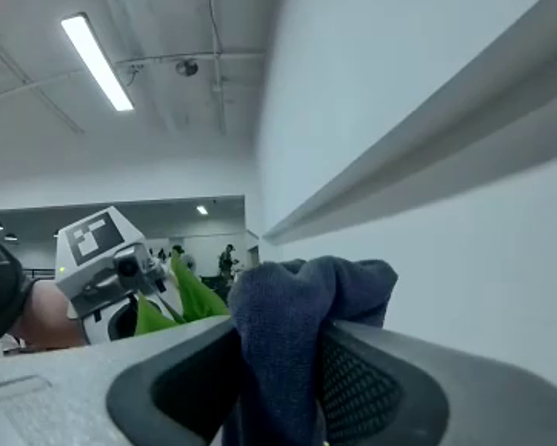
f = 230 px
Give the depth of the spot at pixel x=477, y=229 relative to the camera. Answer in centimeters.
About 42.1 cm.
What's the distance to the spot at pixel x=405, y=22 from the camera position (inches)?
About 12.9 in.
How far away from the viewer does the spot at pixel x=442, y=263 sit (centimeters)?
About 53.0 cm.
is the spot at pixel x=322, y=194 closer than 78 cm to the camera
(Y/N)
N.
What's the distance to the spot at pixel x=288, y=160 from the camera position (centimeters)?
About 135.6 cm.
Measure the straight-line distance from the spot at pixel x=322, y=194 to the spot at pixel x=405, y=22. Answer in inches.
About 28.6 in.
